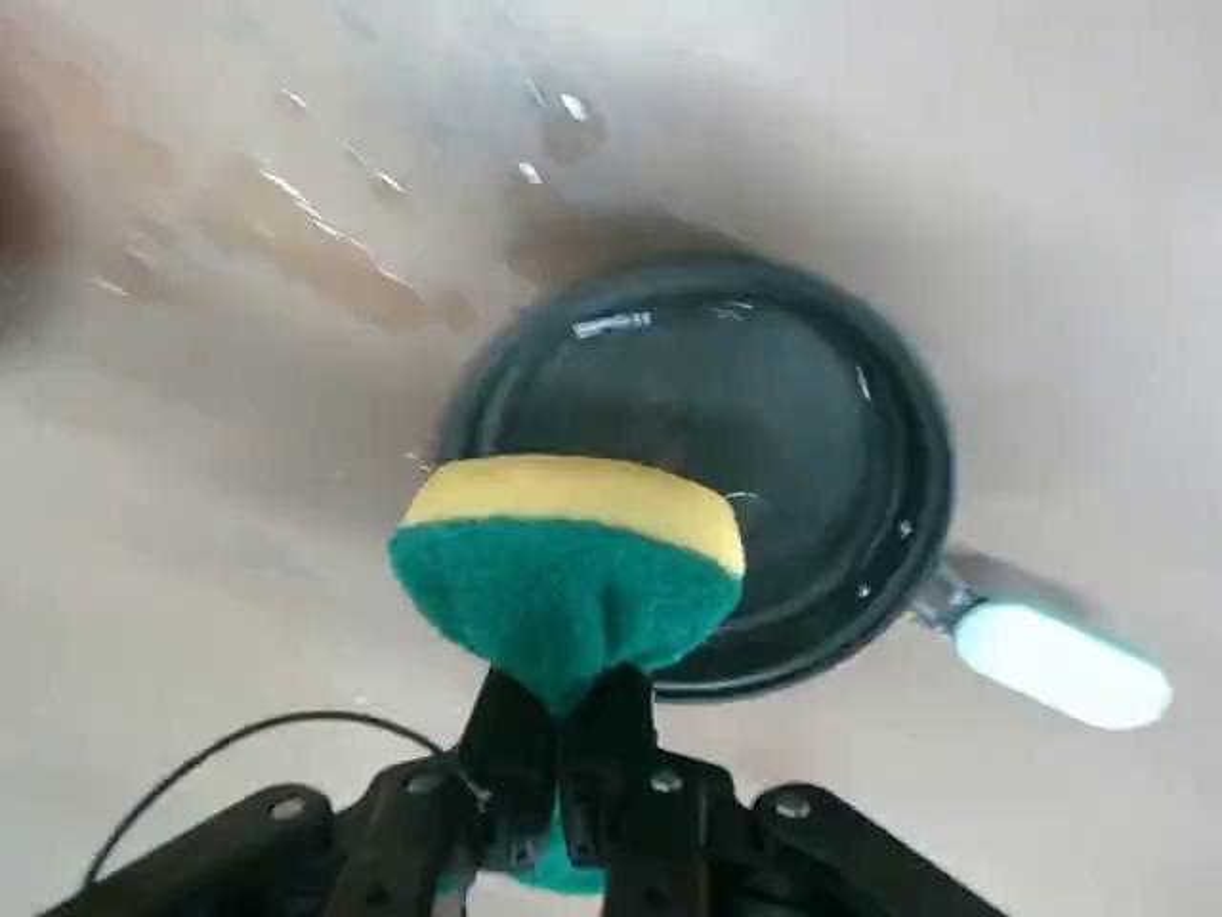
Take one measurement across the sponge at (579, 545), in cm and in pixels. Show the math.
Actual size ~ 4.9 cm
Edge pixels: (494, 664), (637, 465)
Size in the image = sqrt((637 - 494)**2 + (664 - 465)**2) = 245 px
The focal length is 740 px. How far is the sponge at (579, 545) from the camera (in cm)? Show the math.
Depth = focal length * actual size / size in the image = 740 * 4.9 / 245 = 14.8 cm
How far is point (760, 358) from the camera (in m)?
0.23
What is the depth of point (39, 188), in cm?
22.5
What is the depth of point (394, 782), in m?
0.10
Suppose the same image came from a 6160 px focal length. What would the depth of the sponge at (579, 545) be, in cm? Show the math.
Depth = focal length * actual size / size in the image = 6160 * 4.9 / 245 = 123.2 cm
